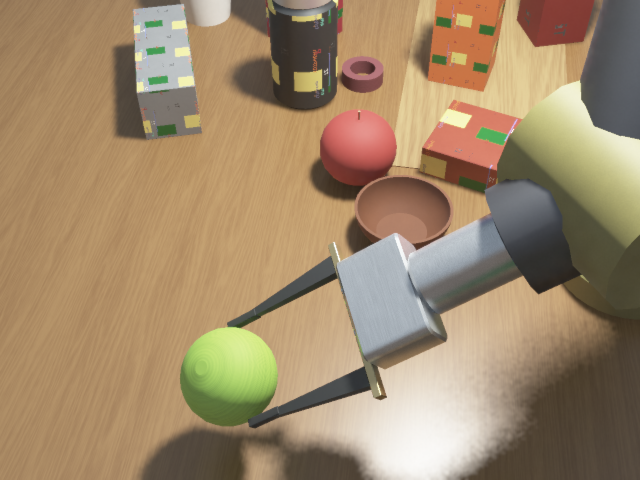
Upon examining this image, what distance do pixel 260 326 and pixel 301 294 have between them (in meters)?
0.15

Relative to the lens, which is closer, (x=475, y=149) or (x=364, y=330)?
(x=364, y=330)

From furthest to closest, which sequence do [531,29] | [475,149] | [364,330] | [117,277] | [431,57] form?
[531,29], [431,57], [475,149], [117,277], [364,330]

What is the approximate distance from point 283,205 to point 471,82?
30.7 cm

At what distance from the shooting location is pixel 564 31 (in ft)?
3.41

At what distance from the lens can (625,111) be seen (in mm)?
459

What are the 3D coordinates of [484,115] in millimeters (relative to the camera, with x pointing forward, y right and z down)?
(890, 186, -141)

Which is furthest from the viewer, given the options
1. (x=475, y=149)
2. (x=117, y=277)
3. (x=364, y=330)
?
(x=475, y=149)

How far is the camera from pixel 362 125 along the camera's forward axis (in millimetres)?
819

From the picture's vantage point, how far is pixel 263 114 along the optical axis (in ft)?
3.14

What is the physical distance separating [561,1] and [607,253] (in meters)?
0.66

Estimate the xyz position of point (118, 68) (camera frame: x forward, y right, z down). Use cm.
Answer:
(102.8, -26.3, -22.4)

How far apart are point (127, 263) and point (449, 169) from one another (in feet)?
1.16

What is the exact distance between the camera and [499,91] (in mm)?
983

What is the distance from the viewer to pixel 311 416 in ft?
2.19

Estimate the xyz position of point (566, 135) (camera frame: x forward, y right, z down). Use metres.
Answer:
(0.475, 0.149, -0.063)

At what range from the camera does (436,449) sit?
2.121ft

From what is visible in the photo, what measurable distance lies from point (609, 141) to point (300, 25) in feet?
1.60

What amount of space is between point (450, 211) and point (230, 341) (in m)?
0.30

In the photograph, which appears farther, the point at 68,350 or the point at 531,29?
the point at 531,29

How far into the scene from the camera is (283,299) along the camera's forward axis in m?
0.60

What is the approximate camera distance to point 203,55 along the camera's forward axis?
3.434 feet
